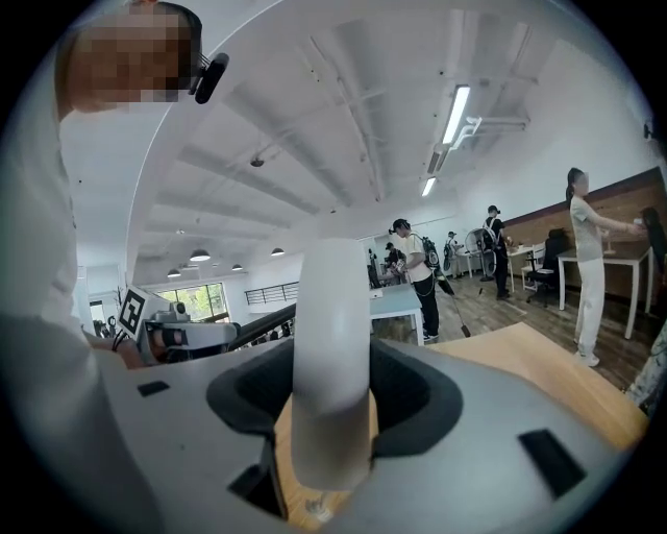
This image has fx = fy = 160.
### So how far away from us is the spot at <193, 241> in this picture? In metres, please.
4.80 m

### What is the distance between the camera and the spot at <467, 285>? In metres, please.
3.35 m

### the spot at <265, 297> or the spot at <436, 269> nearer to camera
The spot at <436, 269>

